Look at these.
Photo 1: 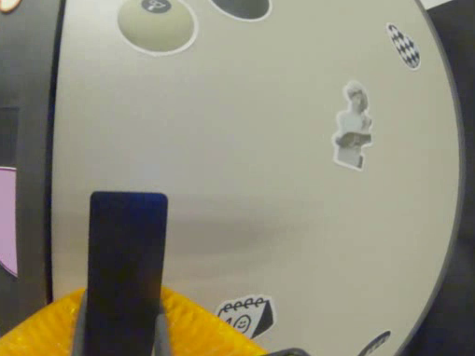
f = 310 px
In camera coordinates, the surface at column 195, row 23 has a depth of 6.5 in.
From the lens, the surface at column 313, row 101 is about 7.9 in away.
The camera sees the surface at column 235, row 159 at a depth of 6.9 in.
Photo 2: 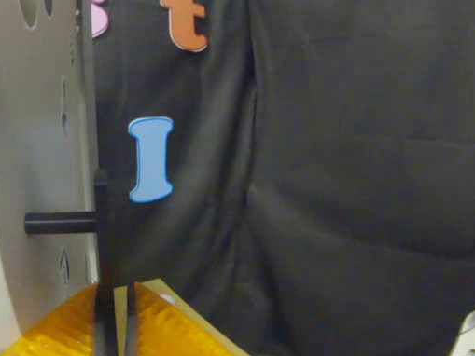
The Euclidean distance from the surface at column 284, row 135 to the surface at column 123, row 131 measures 25.5 in.
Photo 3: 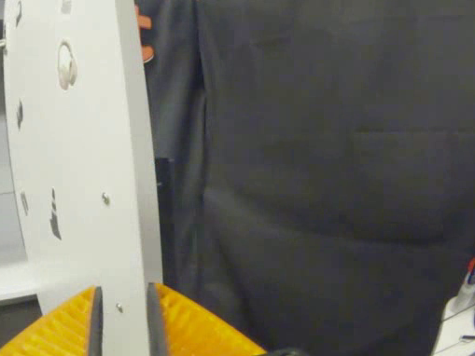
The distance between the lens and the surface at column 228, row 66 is 48.6 in.
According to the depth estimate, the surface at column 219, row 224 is 55.0 in from the camera.
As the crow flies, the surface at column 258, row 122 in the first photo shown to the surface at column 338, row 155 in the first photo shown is 2.7 in.
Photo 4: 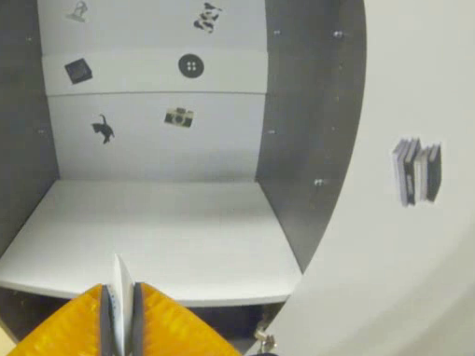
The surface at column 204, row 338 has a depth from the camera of 3.8 in.
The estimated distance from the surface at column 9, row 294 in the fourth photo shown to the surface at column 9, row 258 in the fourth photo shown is 2.7 in.
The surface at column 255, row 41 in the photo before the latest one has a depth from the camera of 44.1 in.
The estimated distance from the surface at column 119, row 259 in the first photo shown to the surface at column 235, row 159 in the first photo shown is 3.7 in.
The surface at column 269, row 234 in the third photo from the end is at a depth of 53.4 in.
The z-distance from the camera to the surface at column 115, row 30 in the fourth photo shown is 14.4 in.
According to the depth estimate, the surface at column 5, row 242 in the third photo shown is 22.1 in from the camera.
